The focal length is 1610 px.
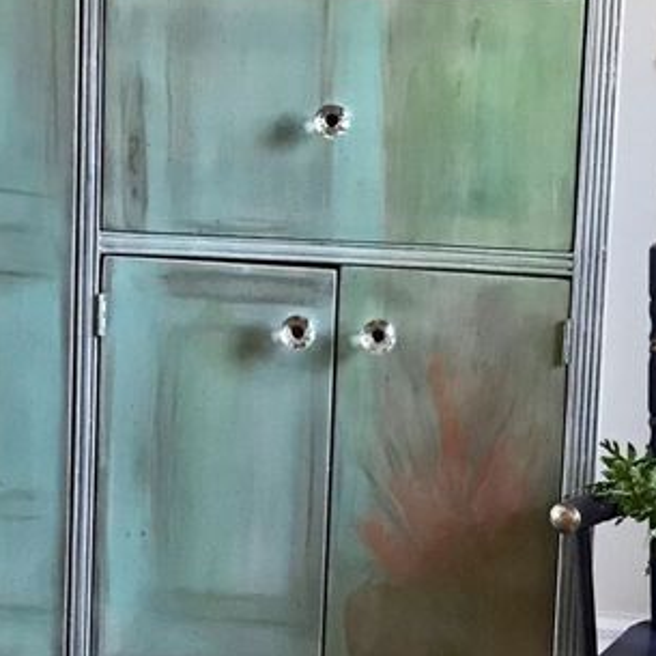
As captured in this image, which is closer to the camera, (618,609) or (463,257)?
(463,257)

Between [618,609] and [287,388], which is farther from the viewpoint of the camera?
[618,609]

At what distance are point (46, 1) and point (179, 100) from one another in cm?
18

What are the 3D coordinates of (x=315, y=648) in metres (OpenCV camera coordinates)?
(-0.02, 0.35, 1.81)

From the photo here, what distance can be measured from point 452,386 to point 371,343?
99mm

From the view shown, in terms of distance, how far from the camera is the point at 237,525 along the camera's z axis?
1.78 metres

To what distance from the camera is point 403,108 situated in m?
1.68

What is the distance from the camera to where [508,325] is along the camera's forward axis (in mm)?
1730

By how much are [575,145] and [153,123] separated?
0.44 m

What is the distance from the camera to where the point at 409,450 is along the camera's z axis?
1756 millimetres

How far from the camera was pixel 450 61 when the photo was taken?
1670mm

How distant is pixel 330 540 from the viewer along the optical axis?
1.78m

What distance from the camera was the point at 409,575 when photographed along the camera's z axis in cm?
179

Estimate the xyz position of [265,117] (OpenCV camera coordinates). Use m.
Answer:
(-0.07, -0.22, 1.68)

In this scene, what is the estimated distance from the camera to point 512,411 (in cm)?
175

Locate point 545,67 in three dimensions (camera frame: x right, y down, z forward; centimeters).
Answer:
(22, -27, 167)

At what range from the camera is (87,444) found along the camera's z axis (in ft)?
5.79

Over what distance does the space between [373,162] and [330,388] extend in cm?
25

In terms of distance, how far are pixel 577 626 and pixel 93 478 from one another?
542 mm

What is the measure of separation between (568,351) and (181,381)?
412mm
